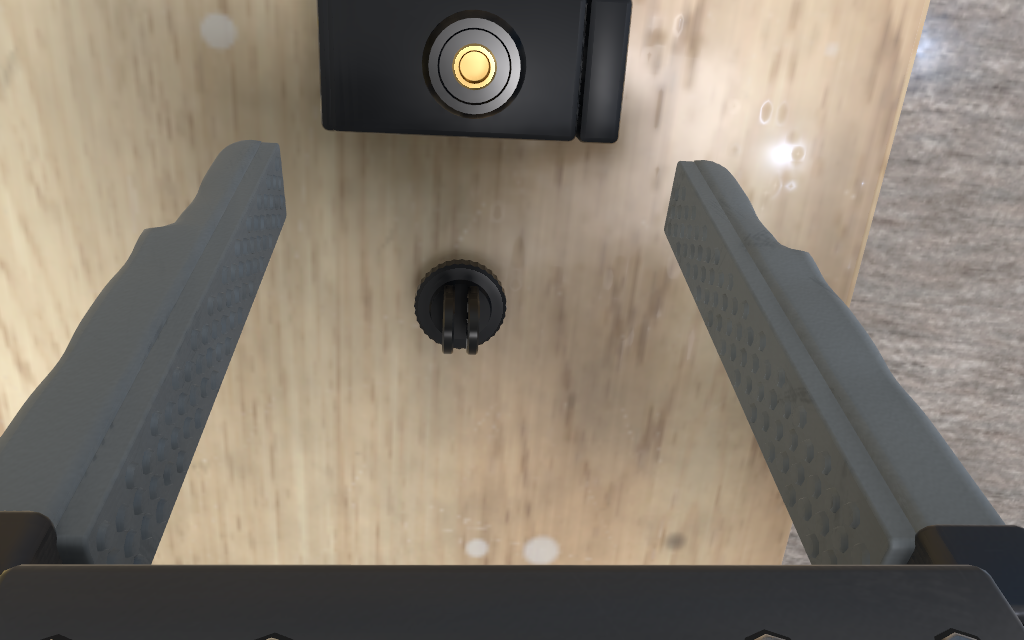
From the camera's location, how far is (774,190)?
8.51 inches

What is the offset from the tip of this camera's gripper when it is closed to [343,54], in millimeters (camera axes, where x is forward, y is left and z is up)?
(4, 30, 30)

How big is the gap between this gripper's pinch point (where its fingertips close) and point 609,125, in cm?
3.6

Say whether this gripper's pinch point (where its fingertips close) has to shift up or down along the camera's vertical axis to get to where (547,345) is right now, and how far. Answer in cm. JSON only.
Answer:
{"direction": "down", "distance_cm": 3.5}

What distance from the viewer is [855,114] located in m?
0.209

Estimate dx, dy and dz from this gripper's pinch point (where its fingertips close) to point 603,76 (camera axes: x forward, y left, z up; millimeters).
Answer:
(9, -27, 26)

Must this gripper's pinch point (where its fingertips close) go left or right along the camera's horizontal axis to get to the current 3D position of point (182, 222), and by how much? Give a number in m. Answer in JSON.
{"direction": "left", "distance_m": 0.046}

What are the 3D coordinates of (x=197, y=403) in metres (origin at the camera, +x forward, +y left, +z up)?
(0.107, 0.043, -0.011)

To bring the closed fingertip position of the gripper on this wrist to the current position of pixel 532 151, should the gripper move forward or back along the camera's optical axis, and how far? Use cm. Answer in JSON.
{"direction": "forward", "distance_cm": 4.2}

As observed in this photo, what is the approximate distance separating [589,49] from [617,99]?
0.013m

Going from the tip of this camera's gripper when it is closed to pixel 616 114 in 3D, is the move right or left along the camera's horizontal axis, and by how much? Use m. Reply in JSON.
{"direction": "right", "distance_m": 0.030}

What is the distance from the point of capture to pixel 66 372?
0.095 m

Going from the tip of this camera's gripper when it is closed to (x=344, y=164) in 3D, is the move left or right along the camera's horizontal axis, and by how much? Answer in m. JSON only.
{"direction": "left", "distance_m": 0.037}

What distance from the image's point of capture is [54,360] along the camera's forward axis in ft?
0.730

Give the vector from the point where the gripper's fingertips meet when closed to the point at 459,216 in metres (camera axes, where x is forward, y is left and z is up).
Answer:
(0.048, 0.008, 0.000)

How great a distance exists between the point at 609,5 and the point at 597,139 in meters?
0.029

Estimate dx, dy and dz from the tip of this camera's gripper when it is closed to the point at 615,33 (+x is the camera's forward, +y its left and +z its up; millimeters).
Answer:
(6, -29, 35)

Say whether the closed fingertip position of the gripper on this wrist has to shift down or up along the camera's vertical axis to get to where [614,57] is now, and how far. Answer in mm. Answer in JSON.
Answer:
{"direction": "up", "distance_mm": 30}

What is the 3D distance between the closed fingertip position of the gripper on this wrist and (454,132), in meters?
0.020
